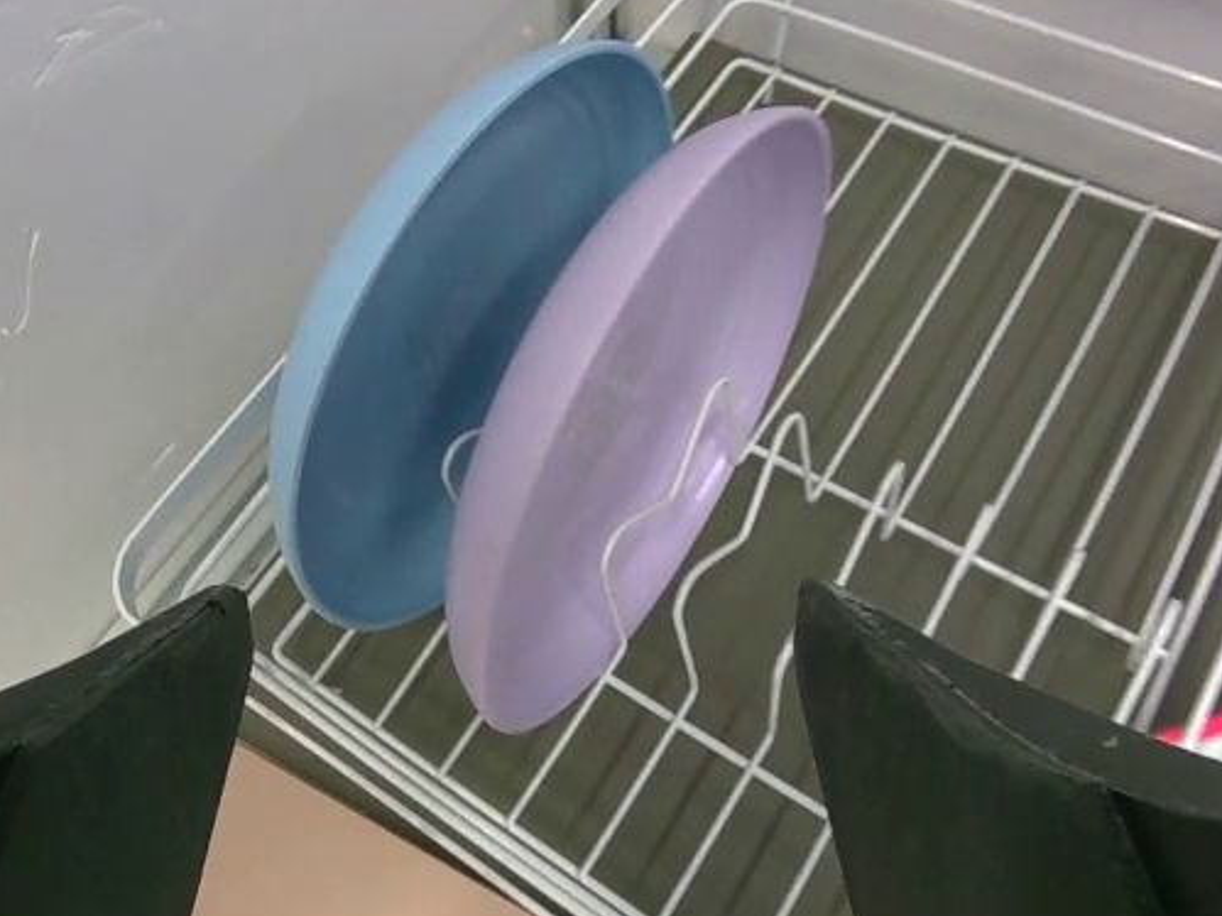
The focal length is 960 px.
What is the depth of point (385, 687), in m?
0.368
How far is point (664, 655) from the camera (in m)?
0.362
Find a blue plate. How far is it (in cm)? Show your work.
Pixel: (432, 287)
Opposite edges: (303, 594), (578, 44)
Size in the image = sqrt((578 - 303)**2 + (594 - 44)**2) = 615 px
Actual size ~ 17.0 cm
Distance from the camera = focal length * actual size / size in the image = 960 * 17.0 / 615 = 26.5 cm
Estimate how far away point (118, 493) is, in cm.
41.7
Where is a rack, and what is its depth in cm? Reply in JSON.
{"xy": [1015, 444], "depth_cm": 38.2}
